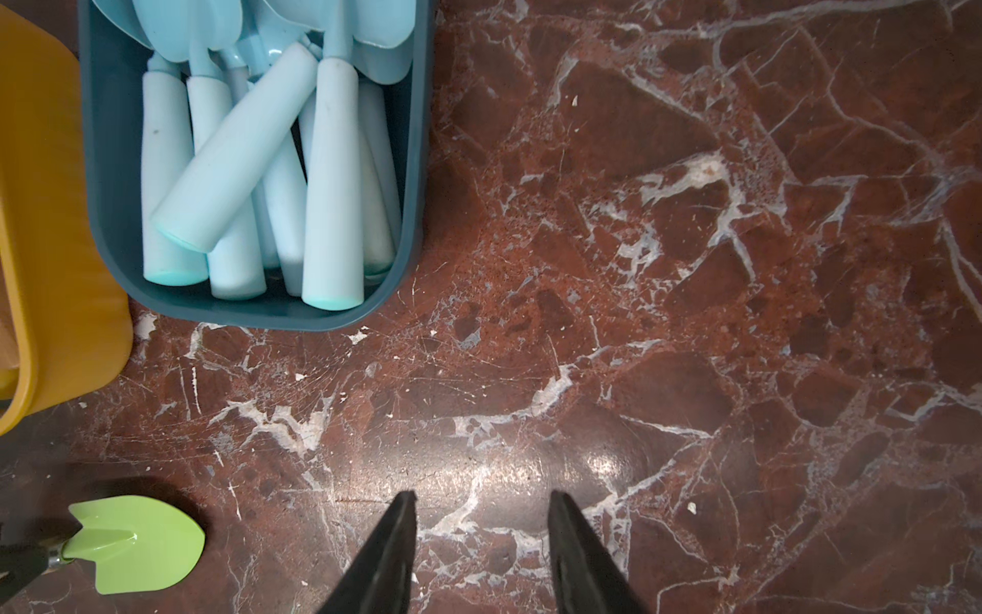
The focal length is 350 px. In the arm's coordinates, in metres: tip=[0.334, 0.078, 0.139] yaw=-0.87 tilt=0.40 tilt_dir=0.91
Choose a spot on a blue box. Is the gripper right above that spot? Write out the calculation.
Blue box: pixel (415, 159)
Spot straight below the gripper: (501, 375)
Gap right in the image: about -0.037 m
Gap up in the image: about 0.108 m
Image right, in the arm's axes = (cos(yaw), sin(yaw)) = (cos(-0.87), sin(-0.87)) = (0.645, -0.764)
Image up, in the arm's axes = (-sin(yaw), cos(yaw)) = (0.764, 0.645)
Move = gap right * image right + gap up * image up = -0.037 * (0.645, -0.764) + 0.108 * (0.764, 0.645) = (0.059, 0.098) m
Target = tip + move = (0.334, 0.078) + (0.059, 0.098) = (0.393, 0.176) m
Length of the move = sqrt(0.059^2 + 0.098^2) = 0.114 m
Lined up (within 0.02 m)? 0.114 >= 0.02, so no
